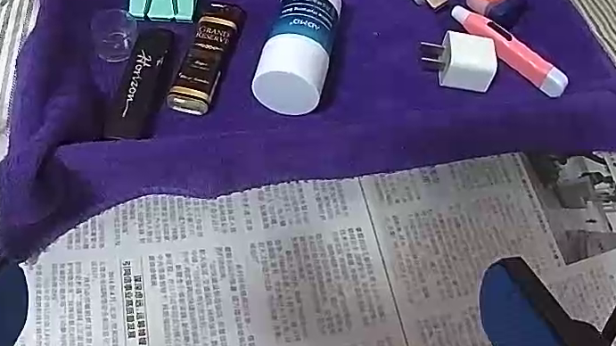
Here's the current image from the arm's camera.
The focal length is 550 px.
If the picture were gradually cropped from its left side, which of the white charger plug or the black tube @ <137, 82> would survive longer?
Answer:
The white charger plug.
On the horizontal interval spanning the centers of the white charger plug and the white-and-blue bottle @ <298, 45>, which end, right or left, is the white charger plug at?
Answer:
Right.
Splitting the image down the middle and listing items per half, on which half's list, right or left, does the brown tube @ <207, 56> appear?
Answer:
Left.
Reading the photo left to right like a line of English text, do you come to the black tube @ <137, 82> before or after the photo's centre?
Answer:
Before.
